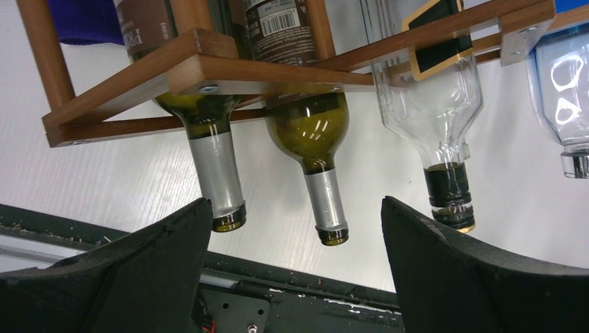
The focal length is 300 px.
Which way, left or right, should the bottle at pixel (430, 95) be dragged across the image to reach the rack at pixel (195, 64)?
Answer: Left.
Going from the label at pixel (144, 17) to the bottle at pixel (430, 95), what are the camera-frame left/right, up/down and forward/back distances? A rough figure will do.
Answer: Right: 17cm, down: 3cm and forward: 5cm.
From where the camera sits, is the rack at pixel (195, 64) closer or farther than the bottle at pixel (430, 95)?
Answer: Closer.
